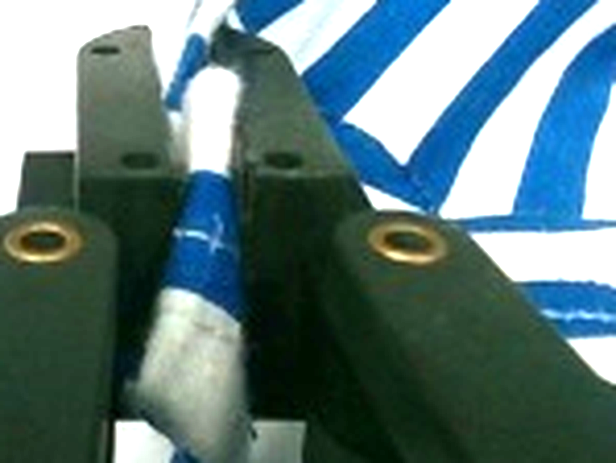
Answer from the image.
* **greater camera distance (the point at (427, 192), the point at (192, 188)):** point at (427, 192)
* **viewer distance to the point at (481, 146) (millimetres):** 146
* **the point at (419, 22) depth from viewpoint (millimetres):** 145
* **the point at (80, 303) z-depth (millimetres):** 68
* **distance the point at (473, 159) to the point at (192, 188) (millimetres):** 67
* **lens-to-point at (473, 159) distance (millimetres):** 146
